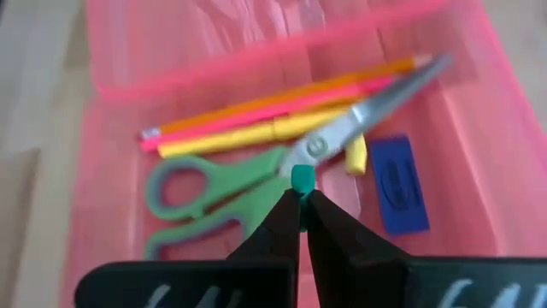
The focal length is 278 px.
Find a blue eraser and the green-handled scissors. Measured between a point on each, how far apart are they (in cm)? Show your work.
Blue eraser: pixel (398, 183), depth: about 13.7 cm
Green-handled scissors: pixel (205, 184), depth: about 16.7 cm
Gap across the image: about 10.4 cm
Depth gap = 16.7 - 13.7 = 3.0 cm
Distance = sqrt(gap across the image^2 + depth gap^2) = sqrt(10.4^2 + 3.0^2) = 10.8 cm
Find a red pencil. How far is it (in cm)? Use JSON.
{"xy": [244, 118], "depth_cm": 16.4}
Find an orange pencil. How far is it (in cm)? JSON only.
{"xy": [299, 91], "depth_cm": 16.3}
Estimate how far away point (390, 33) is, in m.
0.164
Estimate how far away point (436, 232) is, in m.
0.129
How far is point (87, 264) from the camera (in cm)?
17.3
